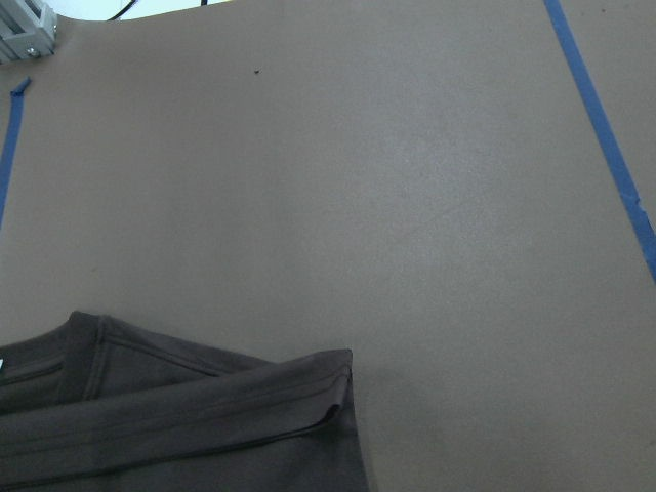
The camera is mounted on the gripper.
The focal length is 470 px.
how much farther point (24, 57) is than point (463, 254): 3.7 inches.
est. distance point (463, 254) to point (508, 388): 3.0 inches.
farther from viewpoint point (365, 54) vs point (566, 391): Point (365, 54).
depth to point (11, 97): 14.4 inches.
